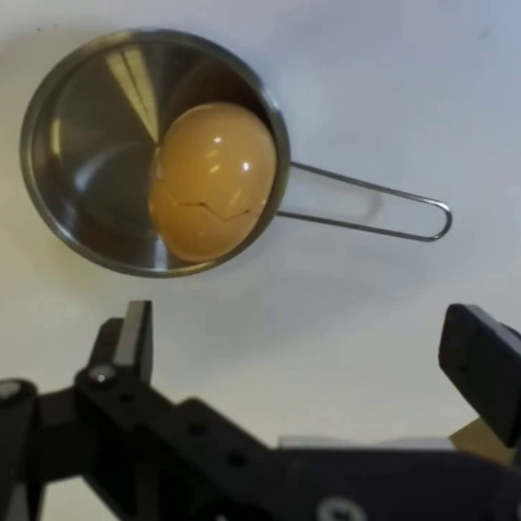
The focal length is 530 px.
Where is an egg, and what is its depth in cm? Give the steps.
Position in the image: (212, 168)
Endpoints: (180, 257), (238, 105)
Size in the image = √((238 − 180)² + (257 − 105)²) = 163 px
True size ≈ 5.8 cm
Distance = focal length × true size / size in the image = 530 × 5.8 / 163 = 18.9 cm
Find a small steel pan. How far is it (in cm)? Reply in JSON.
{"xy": [141, 74], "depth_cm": 19.4}
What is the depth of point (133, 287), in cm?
25.2
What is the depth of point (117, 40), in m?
0.19
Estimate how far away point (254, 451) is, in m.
0.09
